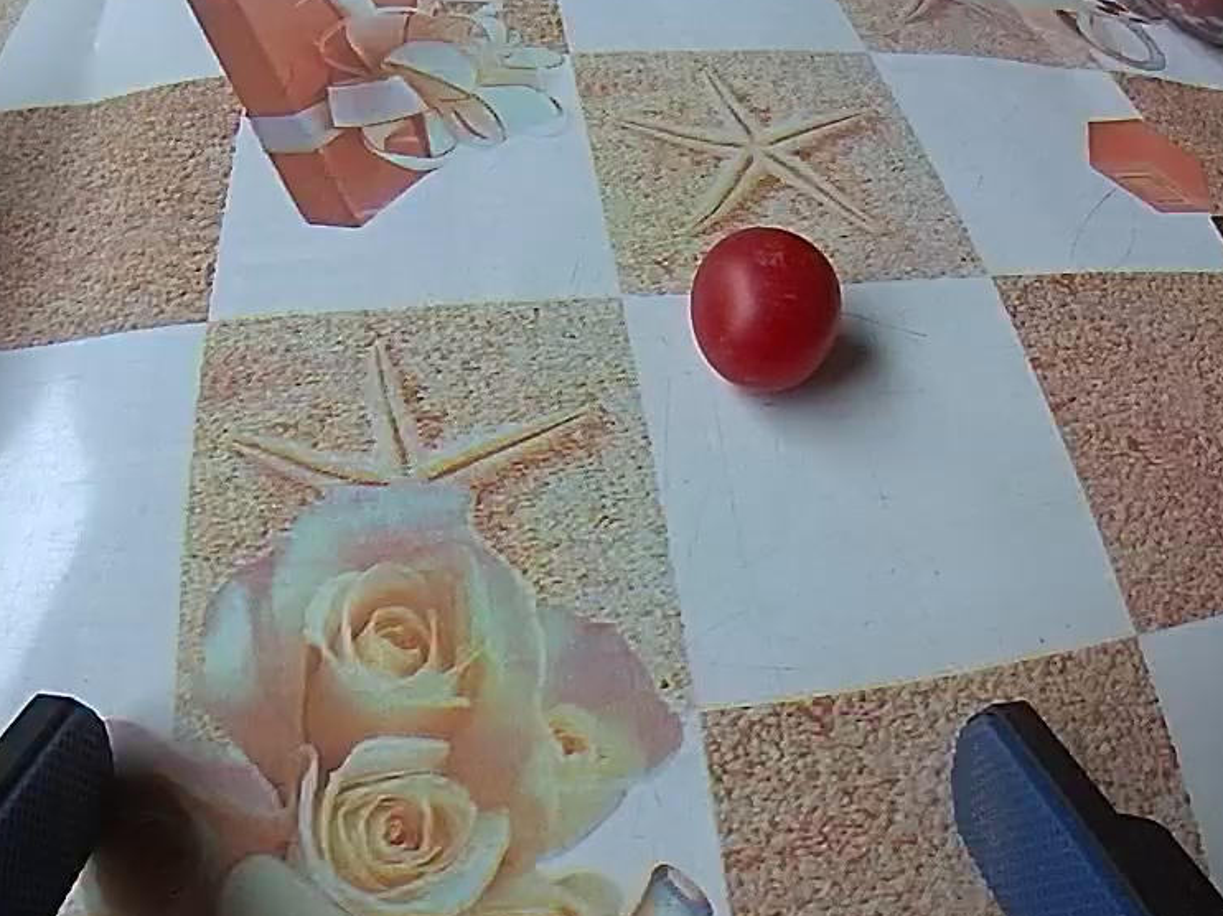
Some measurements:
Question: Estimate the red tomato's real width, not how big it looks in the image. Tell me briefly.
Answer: About 21 mm.

